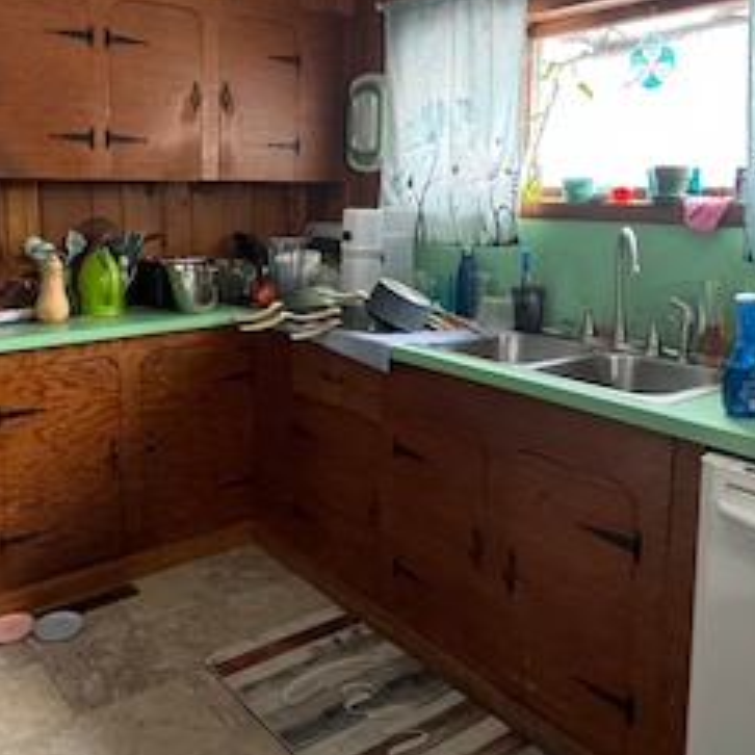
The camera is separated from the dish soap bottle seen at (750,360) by 1.7 m.
